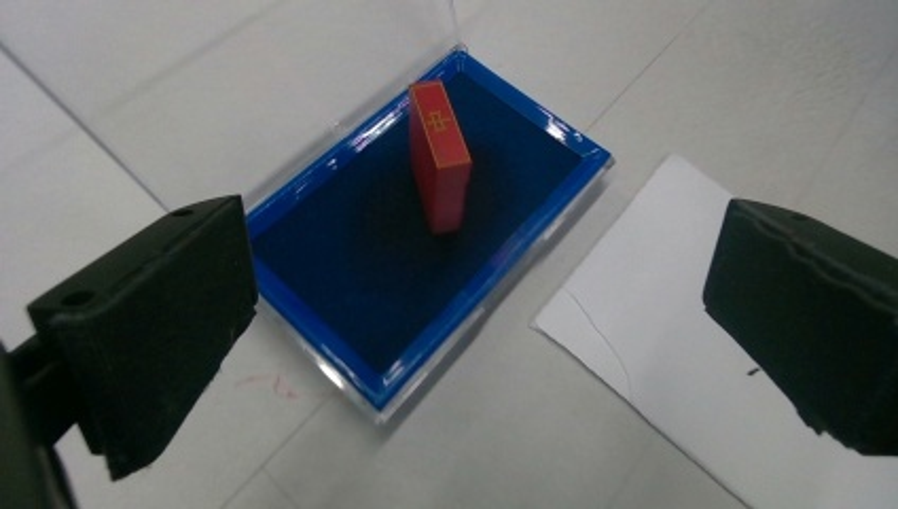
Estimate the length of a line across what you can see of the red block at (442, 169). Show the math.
Physical size ≈ 5.1 cm
Edges: (423, 81), (456, 230)
Size in pixels = √((456 − 423)² + (230 − 81)²) = 153 px
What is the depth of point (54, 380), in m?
0.054
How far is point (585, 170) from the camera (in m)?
0.182
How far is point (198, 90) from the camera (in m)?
0.205
